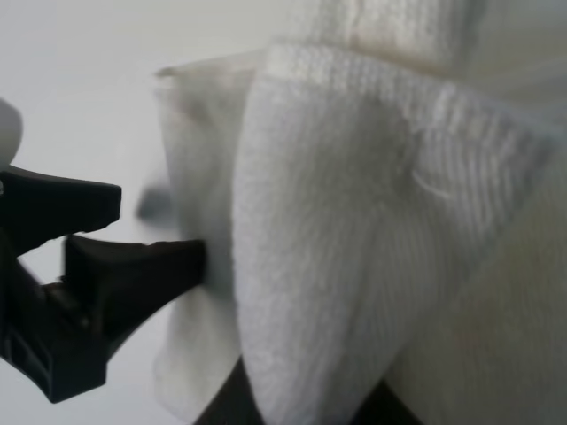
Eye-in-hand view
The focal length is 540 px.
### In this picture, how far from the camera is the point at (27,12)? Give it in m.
Its depth is about 0.340 m.

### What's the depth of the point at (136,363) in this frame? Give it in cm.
About 28.7 cm.

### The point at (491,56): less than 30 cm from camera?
yes

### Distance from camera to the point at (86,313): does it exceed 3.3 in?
yes

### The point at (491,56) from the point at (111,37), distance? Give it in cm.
~21.2 cm

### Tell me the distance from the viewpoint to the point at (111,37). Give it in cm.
29.9 cm, roughly.

